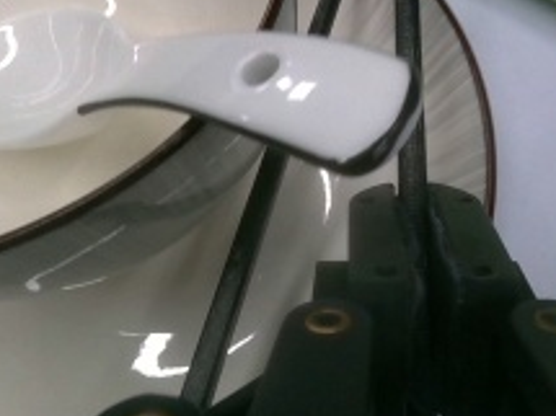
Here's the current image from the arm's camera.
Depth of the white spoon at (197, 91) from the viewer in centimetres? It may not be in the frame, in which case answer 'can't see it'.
8.0 cm.

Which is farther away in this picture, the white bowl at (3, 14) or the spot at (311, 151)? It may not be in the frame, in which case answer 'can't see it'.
The white bowl at (3, 14).

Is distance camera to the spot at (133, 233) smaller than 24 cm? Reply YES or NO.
YES.

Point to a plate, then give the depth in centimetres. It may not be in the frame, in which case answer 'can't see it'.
(440, 81), 13.7 cm

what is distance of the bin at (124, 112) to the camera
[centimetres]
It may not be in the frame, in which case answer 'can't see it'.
can't see it

